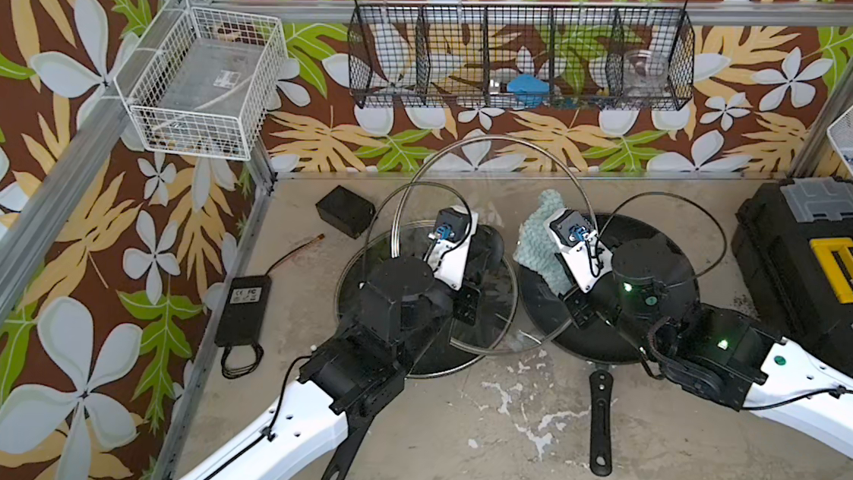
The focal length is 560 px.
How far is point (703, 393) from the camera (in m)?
0.513
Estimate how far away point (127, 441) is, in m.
0.818
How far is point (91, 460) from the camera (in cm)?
73.4
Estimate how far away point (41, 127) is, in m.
0.655
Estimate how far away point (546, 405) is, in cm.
90.9
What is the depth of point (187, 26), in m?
0.911
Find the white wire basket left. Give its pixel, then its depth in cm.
(203, 81), 87.1 cm
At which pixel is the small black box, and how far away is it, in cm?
(352, 216), 110.0 cm
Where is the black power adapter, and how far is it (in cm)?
(244, 312), 100.1 cm
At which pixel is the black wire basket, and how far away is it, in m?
(530, 48), 1.020 m
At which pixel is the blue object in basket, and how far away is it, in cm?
(530, 89), 95.2 cm
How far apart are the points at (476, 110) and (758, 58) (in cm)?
54.9
